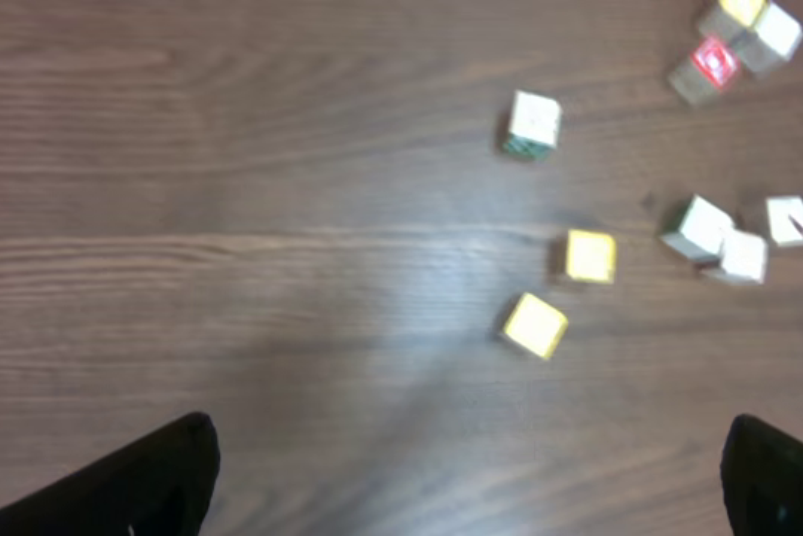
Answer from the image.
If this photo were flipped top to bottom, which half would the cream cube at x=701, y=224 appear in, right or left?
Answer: right
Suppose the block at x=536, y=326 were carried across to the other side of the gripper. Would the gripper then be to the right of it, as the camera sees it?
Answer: yes
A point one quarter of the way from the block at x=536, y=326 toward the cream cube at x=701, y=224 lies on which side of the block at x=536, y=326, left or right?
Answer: right
